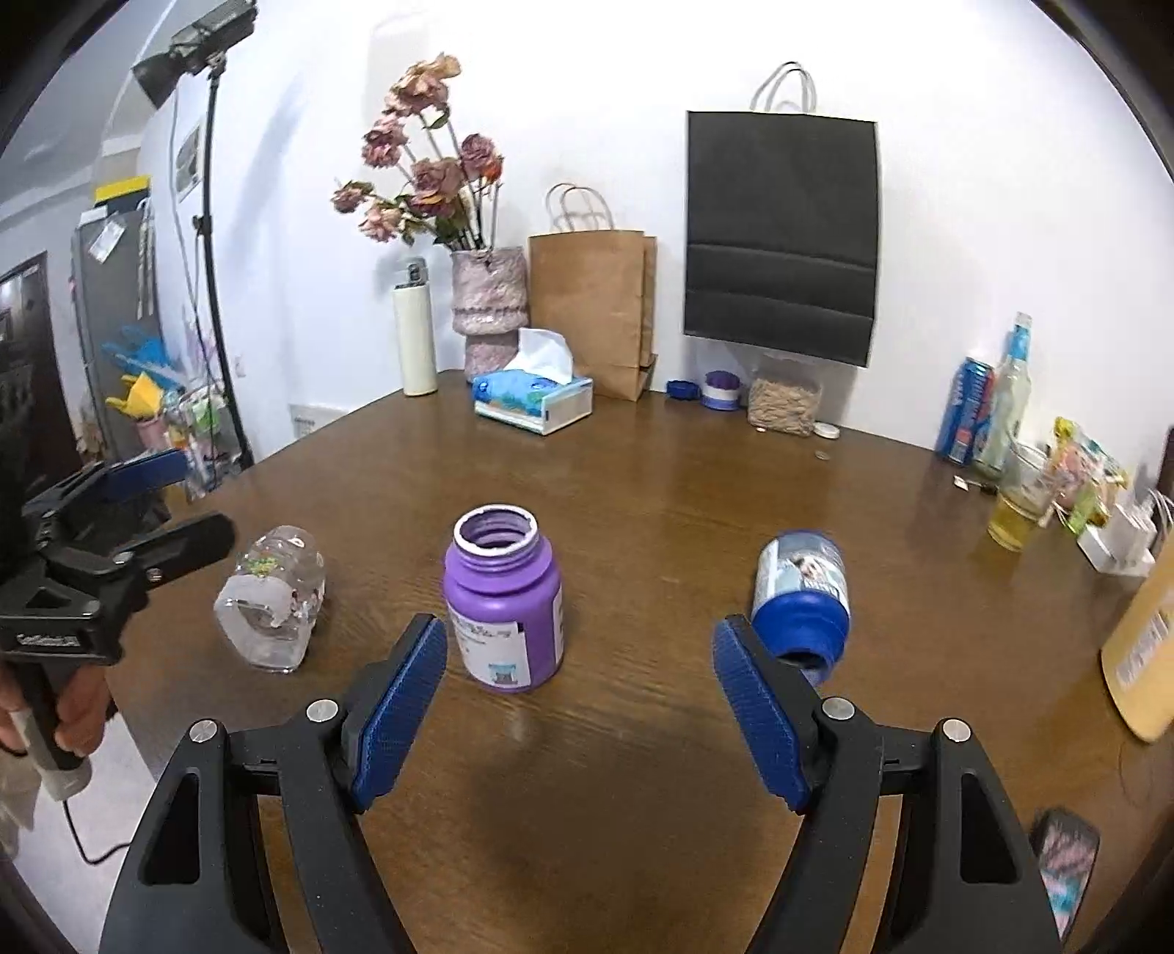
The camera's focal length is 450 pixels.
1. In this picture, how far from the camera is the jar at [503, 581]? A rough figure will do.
Estimated at 21 centimeters.
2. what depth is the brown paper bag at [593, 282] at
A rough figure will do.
The depth is 64 centimeters.
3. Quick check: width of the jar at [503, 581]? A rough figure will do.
Close to 6 centimeters.
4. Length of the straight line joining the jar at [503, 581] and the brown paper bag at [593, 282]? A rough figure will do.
About 58 centimeters.
